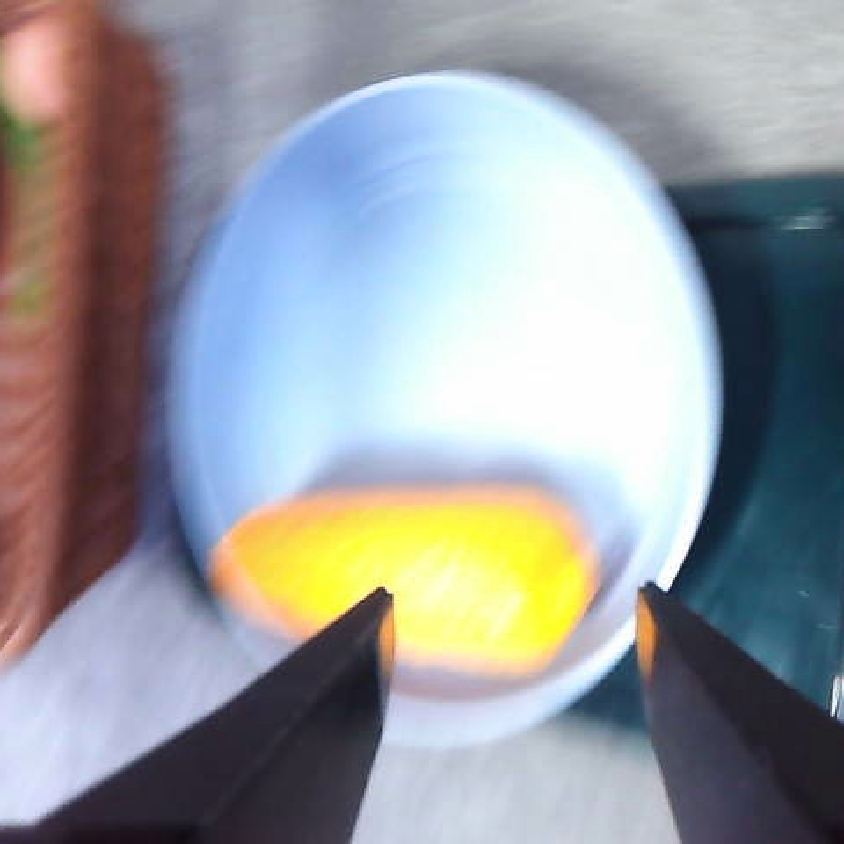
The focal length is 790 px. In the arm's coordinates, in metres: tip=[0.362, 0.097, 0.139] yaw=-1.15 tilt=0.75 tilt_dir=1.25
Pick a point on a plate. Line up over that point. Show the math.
Plate: at (447, 282)
Where the gripper would land: (745, 570)
Error right in the image ≈ -0.092 m
Error up in the image ≈ 0.089 m
Image right, in the arm's axes = (cos(yaw), sin(yaw)) = (cos(-1.15), sin(-1.15)) = (0.408, -0.913)
Image up, in the arm's axes = (-sin(yaw), cos(yaw)) = (0.913, 0.408)
Move = error right * image right + error up * image up = -0.092 * (0.408, -0.913) + 0.089 * (0.913, 0.408) = (0.044, 0.120) m
New position = tip + move = (0.362, 0.097) + (0.044, 0.120) = (0.406, 0.217) m
Distance to move = sqrt(0.044^2 + 0.120^2) = 0.128 m
Lined up to begin with (within 0.02 m)? 0.128 >= 0.02, so no
